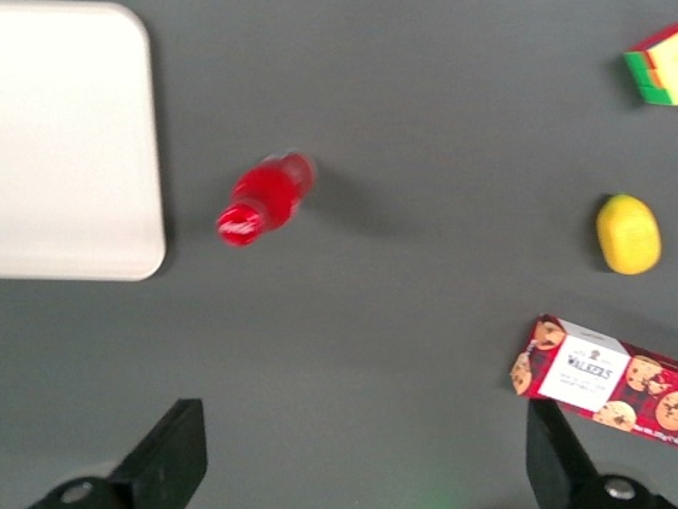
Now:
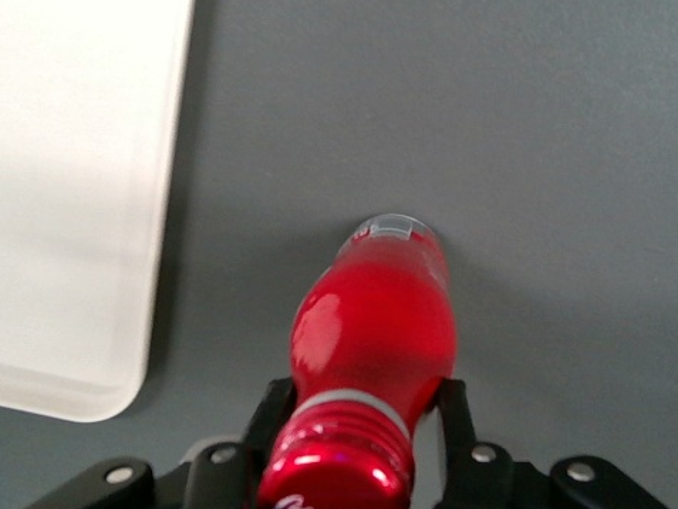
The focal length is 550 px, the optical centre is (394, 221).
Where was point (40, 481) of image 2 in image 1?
[116, 322]
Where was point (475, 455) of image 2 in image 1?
on the gripper
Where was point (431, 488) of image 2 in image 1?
[322, 286]
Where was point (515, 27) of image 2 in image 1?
[305, 36]
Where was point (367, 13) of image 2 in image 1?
[229, 42]
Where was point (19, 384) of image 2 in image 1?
[94, 269]
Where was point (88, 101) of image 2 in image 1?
[98, 114]
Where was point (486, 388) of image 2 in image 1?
[337, 226]
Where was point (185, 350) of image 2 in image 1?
[176, 235]
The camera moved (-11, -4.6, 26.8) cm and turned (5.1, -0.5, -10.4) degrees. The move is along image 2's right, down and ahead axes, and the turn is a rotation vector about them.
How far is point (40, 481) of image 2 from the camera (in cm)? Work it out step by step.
In image 1: (116, 322)
Lens distortion: small
Without the rotation = (116, 322) rotated by (-5.1, 0.5, 10.4) degrees = (99, 320)
Disparity in y = 320 − 481 = -161 px
Pixels from centre = 320 − 221 = 99 px
Depth = (focal length × move down − pixels from centre × move ahead) ÷ disparity = (550 × (-4.6) − 99 × 26.8) ÷ (-161) = (-2530 − 2653.2) ÷ (-161) = -5183.2 ÷ (-161) = 32.2 cm
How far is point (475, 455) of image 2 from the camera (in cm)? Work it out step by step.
In image 1: it moves with the camera, so can't triangulate
Estimated depth ≈ 10.8 cm
